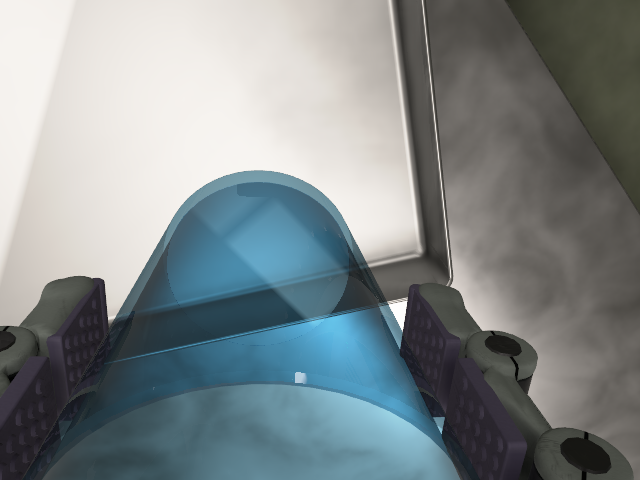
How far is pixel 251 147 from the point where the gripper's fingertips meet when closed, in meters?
0.21

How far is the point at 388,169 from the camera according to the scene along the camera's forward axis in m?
0.34

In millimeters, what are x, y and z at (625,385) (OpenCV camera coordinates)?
(245, 117, 438)

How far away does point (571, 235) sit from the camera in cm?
38.0

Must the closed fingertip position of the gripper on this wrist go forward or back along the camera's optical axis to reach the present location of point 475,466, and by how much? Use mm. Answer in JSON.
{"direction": "back", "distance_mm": 33}

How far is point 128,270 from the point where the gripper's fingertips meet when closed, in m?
0.24

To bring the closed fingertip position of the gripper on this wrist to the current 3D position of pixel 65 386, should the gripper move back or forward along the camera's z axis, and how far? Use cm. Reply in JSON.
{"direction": "back", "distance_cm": 2.0}

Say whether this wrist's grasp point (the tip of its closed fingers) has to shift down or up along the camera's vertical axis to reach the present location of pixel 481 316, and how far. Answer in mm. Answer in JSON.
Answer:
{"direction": "down", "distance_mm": 31}

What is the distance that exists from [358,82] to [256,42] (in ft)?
0.21

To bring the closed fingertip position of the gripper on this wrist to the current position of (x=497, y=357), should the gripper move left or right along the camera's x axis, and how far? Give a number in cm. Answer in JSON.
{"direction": "right", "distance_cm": 5.2}

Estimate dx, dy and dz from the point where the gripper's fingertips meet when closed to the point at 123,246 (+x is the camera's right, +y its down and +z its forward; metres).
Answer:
(-0.110, -0.021, 0.210)

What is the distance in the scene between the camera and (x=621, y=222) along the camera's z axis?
37.9 centimetres

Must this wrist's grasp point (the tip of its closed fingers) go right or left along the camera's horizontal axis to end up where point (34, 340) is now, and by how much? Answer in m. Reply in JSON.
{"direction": "left", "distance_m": 0.043}

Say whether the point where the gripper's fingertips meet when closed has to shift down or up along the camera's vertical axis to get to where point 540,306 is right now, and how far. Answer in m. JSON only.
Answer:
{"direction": "down", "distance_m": 0.024}

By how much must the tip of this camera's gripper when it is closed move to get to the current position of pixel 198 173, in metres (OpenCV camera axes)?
(-0.059, -0.065, 0.197)

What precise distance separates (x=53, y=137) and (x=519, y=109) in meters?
0.28

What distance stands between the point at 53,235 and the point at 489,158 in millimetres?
280

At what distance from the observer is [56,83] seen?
306mm

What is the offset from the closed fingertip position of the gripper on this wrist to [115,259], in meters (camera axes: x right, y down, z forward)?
(-0.116, -0.012, 0.213)

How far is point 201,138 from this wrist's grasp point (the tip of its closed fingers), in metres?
0.21
